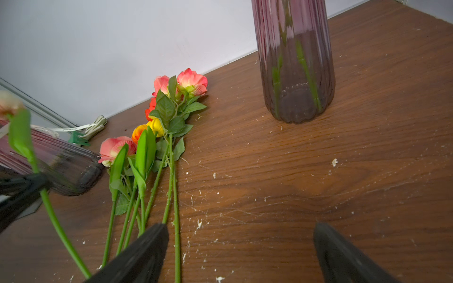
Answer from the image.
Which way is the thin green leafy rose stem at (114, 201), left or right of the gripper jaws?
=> left
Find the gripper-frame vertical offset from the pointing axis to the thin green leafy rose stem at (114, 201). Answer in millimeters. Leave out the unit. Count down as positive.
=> 146
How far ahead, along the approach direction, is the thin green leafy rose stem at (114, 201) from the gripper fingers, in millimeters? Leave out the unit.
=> 161
